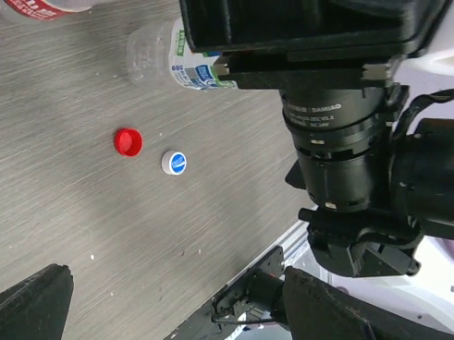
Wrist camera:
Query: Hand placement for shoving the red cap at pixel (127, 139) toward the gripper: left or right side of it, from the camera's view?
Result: left
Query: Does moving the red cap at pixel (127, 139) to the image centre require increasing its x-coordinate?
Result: yes
